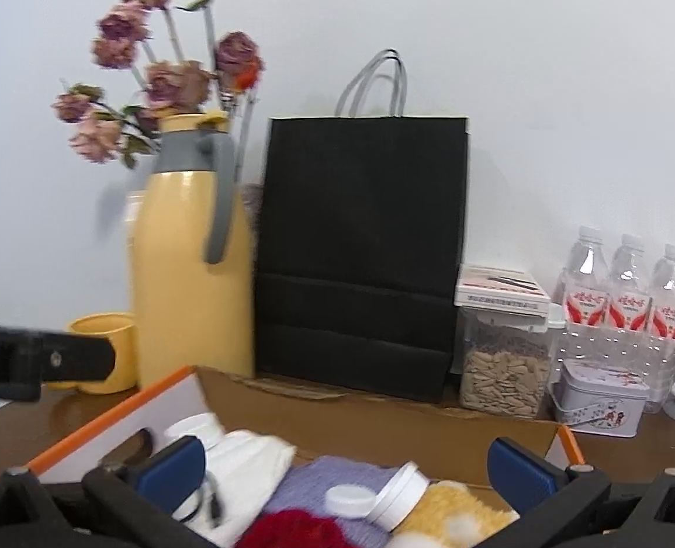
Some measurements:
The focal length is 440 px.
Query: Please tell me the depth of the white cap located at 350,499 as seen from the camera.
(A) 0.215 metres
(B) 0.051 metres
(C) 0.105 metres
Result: (A) 0.215 metres
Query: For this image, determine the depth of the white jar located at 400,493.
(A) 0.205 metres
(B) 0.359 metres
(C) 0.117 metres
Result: (A) 0.205 metres
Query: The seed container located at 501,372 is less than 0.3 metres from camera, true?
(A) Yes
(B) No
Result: (B) No
